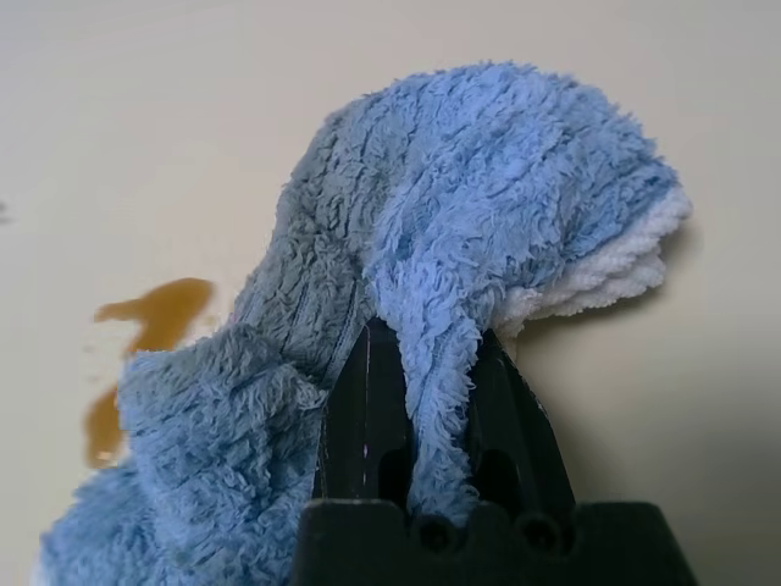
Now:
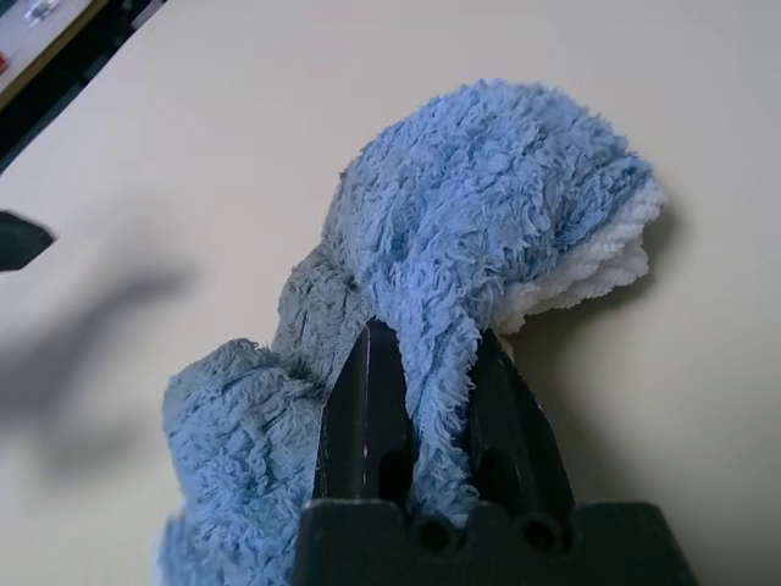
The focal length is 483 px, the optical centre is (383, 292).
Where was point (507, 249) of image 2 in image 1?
moved
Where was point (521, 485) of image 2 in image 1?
on the gripper
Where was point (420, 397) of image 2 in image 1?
moved
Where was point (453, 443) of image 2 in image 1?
on the gripper
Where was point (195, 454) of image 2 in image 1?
moved
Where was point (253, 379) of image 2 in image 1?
moved
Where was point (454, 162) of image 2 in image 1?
moved
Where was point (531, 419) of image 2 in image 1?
on the gripper
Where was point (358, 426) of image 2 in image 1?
on the gripper
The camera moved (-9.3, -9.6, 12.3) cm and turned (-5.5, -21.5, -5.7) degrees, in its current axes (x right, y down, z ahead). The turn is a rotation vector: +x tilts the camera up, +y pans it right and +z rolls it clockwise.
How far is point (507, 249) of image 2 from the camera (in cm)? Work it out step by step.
Match in image 1: it moved, so can't triangulate
Depth ≈ 9.5 cm
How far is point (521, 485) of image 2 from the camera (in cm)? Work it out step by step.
Match in image 1: it moves with the camera, so can't triangulate
Depth ≈ 6.9 cm
